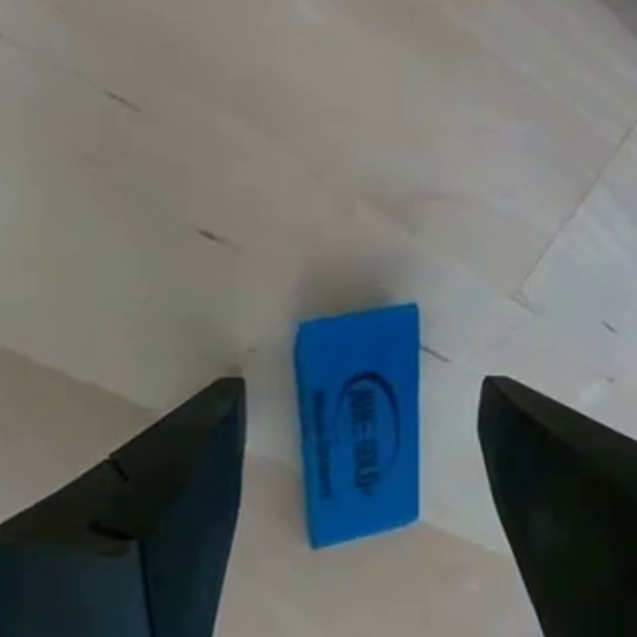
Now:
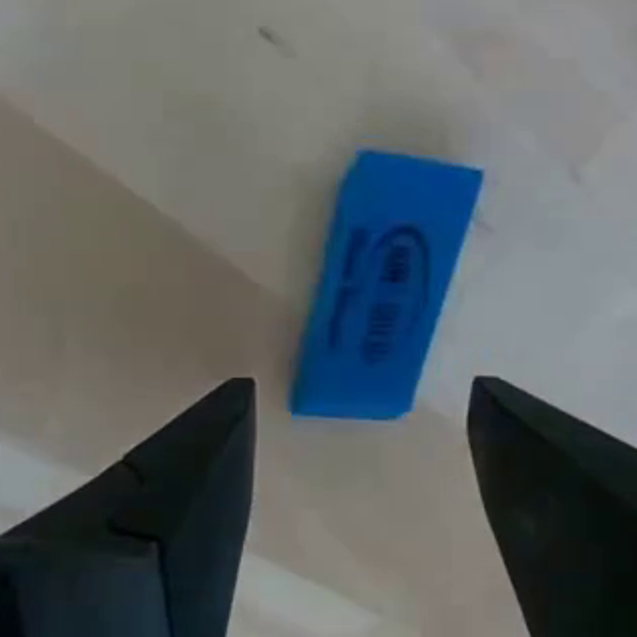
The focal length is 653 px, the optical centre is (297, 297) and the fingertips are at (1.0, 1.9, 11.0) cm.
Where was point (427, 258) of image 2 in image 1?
[390, 392]
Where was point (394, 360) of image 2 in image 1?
[389, 483]
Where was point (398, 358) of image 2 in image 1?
[392, 480]
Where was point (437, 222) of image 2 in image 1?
[389, 359]
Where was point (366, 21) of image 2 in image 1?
[289, 207]
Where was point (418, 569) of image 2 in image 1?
out of view
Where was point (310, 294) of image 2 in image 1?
[298, 452]
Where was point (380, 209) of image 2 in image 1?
[334, 367]
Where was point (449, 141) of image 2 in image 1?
[386, 291]
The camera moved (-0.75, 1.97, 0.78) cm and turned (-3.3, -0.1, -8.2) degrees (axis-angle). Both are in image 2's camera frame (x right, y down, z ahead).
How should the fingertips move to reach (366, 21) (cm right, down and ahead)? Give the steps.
In image 1: (289, 207)
Lens distortion: small
Corrected for the turn = (289, 207) rotated by (3.3, 0.1, 8.2) degrees = (306, 168)
Parallax in y = 168 - 21 = 147 px
Pixels from centre = 168 - 297 = -129 px
Depth = (focal length × move down - pixels from centre × move ahead) / parallax = (653 × 1.97 - (-129) × 0.78) / 147 = (1286.41 - (-100.62)) / 147 = 1387.03 / 147 = 9.4 cm
Right of the camera = (x - centre x) × depth / focal length = (366 - 297) × 9.4 / 653 = 1.0 cm
Down from the camera = (y - centre y) × depth / focal length = (21 - 297) × 9.4 / 653 = -4.0 cm
From the fingertips = (right, down, depth) - fingertips = (1.0, -4.0, 9.4) - (1.0, 1.9, 11.0) = (0.0, -5.9, -1.6) cm
Would closing now pinch that exact spot? no
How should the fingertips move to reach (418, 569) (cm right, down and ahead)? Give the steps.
In image 1: out of view, so can't triangulate
Depth ≈ 14.6 cm
Right of the camera = (x - centre x) × depth / focal length = (418 - 297) × 14.6 / 653 = 2.7 cm
Down from the camera = (y - centre y) × depth / focal length = (569 - 297) × 14.6 / 653 = 6.1 cm
From the fingertips = (right, down, depth) - fingertips = (2.7, 6.1, 14.6) - (1.0, 1.9, 11.0) = (1.7, 4.2, 3.6) cm
Would closing now pinch that exact spot? no
